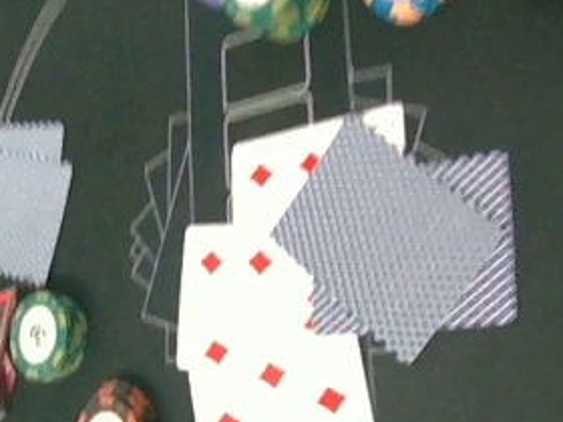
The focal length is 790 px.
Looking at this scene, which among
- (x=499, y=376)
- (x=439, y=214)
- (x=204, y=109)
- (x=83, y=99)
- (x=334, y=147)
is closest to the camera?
(x=499, y=376)

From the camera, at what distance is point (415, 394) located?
28.4cm

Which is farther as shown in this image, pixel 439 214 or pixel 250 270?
pixel 250 270

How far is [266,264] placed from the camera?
333 millimetres

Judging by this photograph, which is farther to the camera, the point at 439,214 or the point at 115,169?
the point at 115,169

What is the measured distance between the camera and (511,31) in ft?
0.937

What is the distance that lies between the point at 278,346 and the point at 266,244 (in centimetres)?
4.3

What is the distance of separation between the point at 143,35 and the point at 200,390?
175 mm

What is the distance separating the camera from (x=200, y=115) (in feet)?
1.219

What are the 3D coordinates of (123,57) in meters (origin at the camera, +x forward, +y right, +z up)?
(0.409, -0.075, 0.075)

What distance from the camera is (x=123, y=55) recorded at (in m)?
0.409

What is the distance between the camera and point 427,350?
28.4 centimetres

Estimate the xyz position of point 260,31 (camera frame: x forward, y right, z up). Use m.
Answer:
(0.359, -0.008, 0.079)

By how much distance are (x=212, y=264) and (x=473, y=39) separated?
14.6 centimetres

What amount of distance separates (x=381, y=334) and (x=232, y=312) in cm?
7.4

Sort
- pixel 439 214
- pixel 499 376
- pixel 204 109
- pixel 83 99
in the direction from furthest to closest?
pixel 83 99, pixel 204 109, pixel 439 214, pixel 499 376

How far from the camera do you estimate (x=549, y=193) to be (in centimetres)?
26.6

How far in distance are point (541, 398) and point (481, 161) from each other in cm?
8.8

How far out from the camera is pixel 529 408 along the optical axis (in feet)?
0.842

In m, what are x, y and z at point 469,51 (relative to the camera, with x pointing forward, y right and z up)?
(0.295, 0.071, 0.061)

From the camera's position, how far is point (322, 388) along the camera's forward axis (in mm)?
307

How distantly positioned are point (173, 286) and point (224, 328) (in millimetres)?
36
